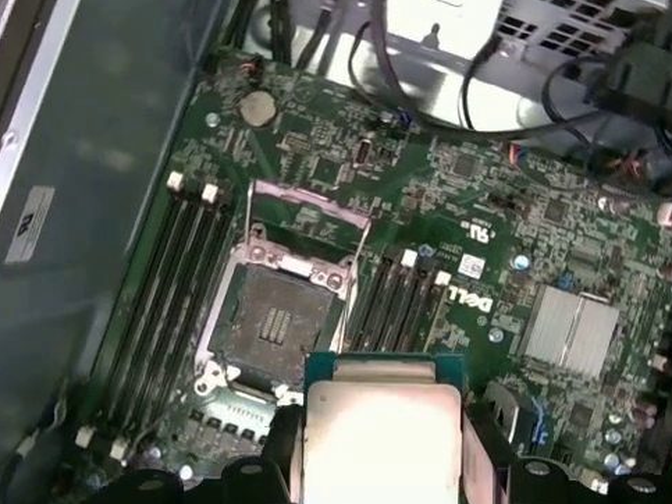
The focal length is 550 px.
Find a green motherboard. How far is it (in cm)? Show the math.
Pixel: (502, 269)
Endpoints: (134, 257), (643, 429)
Size in pixels = sqrt((643 - 134)^2 + (429 - 257)^2) = 537 px
True size: about 30.8 cm
Distance = focal length * true size / size in pixels = 550 * 30.8 / 537 = 31.5 cm
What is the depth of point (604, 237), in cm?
31.9
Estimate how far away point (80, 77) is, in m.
0.198
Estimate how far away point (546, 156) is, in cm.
32.3
